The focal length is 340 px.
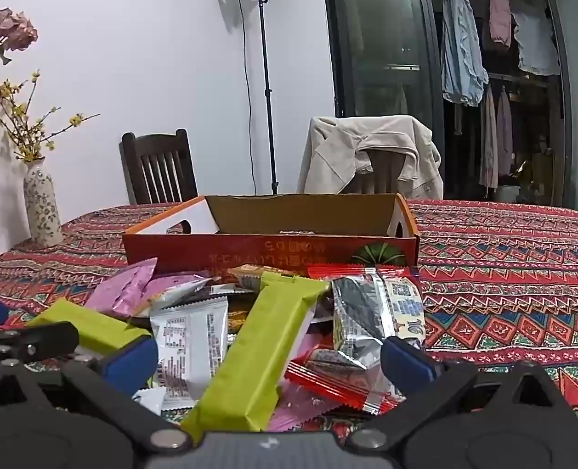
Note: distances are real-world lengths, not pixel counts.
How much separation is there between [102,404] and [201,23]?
1840 millimetres

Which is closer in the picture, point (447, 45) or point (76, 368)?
point (76, 368)

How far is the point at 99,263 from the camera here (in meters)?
0.48

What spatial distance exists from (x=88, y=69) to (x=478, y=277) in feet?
3.61

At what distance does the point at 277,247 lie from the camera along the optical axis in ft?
1.08

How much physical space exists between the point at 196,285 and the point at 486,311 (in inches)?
10.79

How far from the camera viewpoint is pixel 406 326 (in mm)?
209

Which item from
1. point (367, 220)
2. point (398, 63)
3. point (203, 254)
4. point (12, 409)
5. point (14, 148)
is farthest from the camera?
point (398, 63)

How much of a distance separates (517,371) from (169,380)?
8.19 inches

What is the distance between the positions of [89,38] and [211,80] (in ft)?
2.71

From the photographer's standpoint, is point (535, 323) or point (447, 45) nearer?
point (535, 323)

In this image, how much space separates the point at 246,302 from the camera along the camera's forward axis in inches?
11.37

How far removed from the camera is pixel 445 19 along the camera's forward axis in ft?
7.06

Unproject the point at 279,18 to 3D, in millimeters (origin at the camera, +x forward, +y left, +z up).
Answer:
(1797, 39, 1331)

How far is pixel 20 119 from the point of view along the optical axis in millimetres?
517

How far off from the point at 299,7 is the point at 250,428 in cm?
223.1

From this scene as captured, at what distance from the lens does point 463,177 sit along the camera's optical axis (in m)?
3.15

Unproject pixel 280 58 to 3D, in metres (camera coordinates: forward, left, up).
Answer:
(1.867, 0.042, 1.063)

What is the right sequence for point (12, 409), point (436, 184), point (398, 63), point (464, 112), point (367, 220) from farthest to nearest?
point (464, 112) > point (398, 63) > point (436, 184) > point (367, 220) > point (12, 409)

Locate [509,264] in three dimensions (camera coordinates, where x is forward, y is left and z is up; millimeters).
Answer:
(399, -305, -35)

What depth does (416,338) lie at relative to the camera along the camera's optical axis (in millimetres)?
200

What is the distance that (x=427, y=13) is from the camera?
172.8 cm
